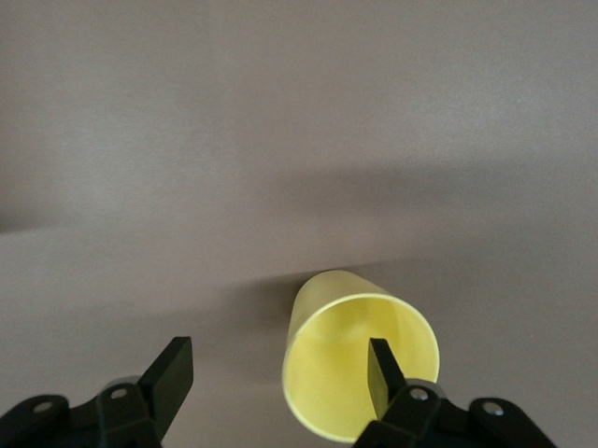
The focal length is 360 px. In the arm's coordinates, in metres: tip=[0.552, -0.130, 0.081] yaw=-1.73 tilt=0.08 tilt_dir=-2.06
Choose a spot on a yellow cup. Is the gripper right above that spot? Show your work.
Yellow cup: pixel (334, 405)
Spot straight below the gripper: (277, 304)
Error right in the image ≈ 0.030 m
Error up in the image ≈ -0.039 m
Image right, in the arm's axes = (cos(yaw), sin(yaw)) = (cos(-1.73), sin(-1.73)) = (-0.159, -0.987)
Image up, in the arm's axes = (-sin(yaw), cos(yaw)) = (0.987, -0.159)
Move = error right × image right + error up × image up = 0.030 × (-0.159, -0.987) + (-0.039) × (0.987, -0.159) = (-0.043, -0.023) m
Target = tip + move = (0.552, -0.130) + (-0.043, -0.023) = (0.509, -0.153) m
Distance to move = √((-0.043)² + (-0.023)²) = 0.049 m
Lined up (within 0.02 m)? 0.049 ≥ 0.02, so no
